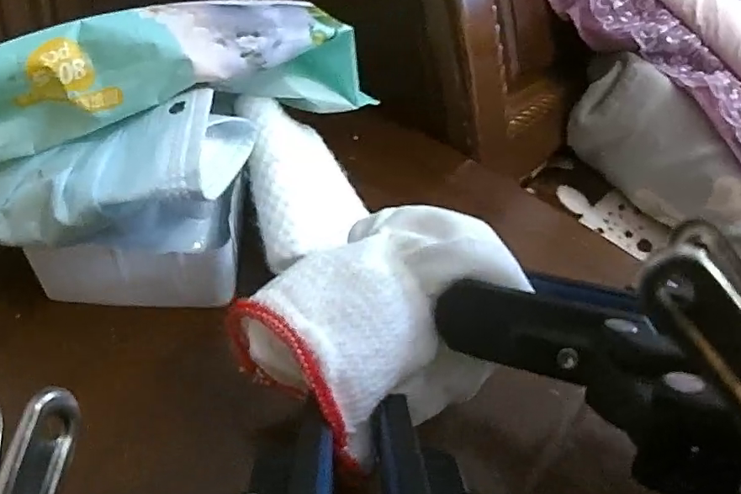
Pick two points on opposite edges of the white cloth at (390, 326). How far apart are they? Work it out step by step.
Real size: about 5.2 cm
Endpoints: (337, 247), (445, 407)
Size in pixels = sqrt((445 - 337)^2 + (407 - 247)^2) = 193 px
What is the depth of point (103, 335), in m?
0.16
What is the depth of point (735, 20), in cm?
28.0
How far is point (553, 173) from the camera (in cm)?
36.9
